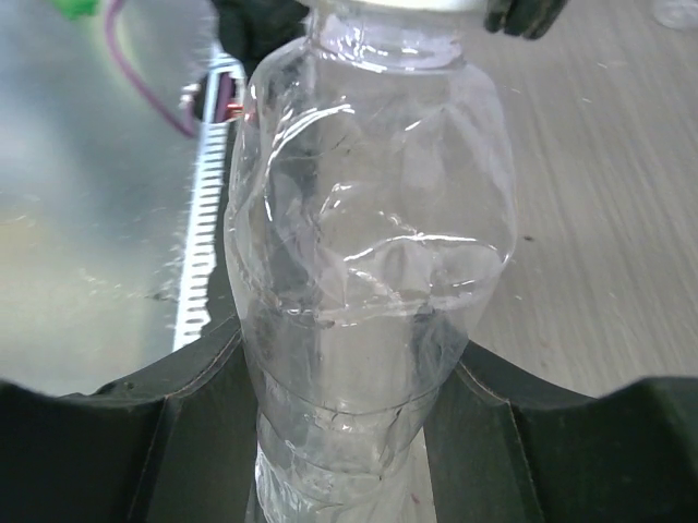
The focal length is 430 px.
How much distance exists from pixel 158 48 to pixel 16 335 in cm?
37.3

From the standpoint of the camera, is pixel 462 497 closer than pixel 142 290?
Yes

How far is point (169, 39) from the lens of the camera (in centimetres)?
53.9

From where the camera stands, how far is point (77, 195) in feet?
1.465

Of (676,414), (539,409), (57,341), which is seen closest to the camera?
(676,414)

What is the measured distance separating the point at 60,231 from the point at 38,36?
1.069ft

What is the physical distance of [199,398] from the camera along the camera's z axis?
0.078 m

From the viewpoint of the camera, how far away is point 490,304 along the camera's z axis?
0.363 metres

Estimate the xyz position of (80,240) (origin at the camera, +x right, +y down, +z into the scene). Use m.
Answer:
(-0.270, -0.021, 0.423)

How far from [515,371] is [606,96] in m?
0.470

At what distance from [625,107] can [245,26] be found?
0.384 meters

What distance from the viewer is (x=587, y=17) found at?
493 millimetres

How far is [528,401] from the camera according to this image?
2.63 inches

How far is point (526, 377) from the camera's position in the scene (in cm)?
8.4

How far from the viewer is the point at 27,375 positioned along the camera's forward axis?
370 mm

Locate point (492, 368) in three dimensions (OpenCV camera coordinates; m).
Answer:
(0.029, 0.022, 0.088)
